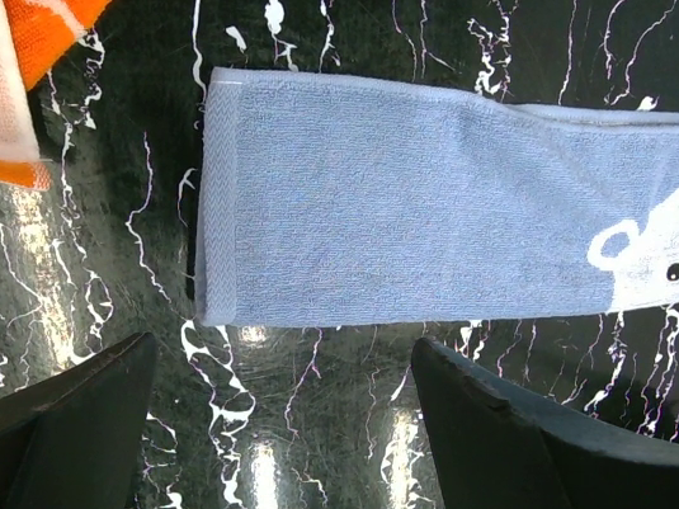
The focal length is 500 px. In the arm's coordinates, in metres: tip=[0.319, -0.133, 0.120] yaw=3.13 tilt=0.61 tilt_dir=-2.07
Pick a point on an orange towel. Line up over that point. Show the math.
Orange towel: pixel (48, 14)
Spot straight below the gripper: (224, 263)
Gap right in the image ≈ -0.063 m
Gap up in the image ≈ 0.102 m
Image right, in the arm's axes = (cos(yaw), sin(yaw)) = (cos(3.13), sin(3.13)) = (-1.000, 0.012)
Image up, in the arm's axes = (-sin(yaw), cos(yaw)) = (-0.012, -1.000)
Move = gap right × image right + gap up × image up = -0.063 × (-1.000, 0.012) + 0.102 × (-0.012, -1.000) = (0.062, -0.103) m
New position = tip + move = (0.319, -0.133) + (0.062, -0.103) = (0.381, -0.236) m
Length of the move = √(0.062² + (-0.103)²) = 0.120 m
Lined up before the move (within 0.02 m)? 0.120 ≥ 0.02, so no
